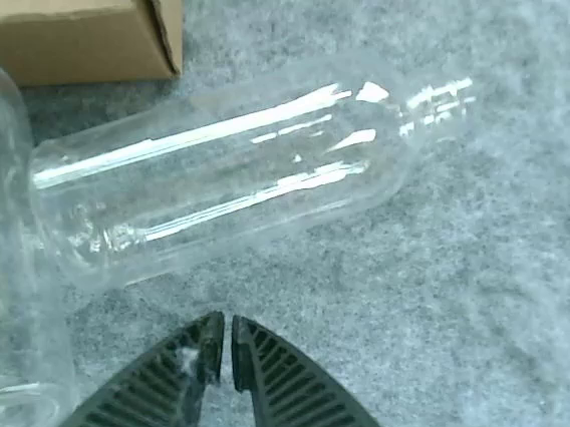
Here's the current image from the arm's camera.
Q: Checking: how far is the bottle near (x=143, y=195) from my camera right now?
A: roughly 5.6 in
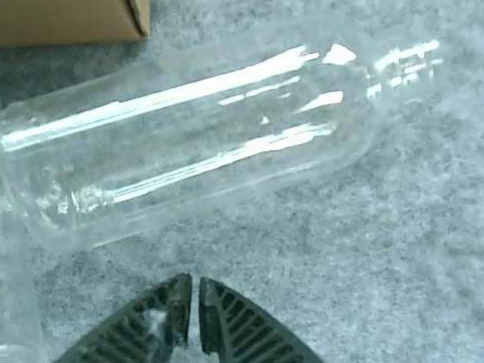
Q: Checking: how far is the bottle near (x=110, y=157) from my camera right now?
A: roughly 5.6 in
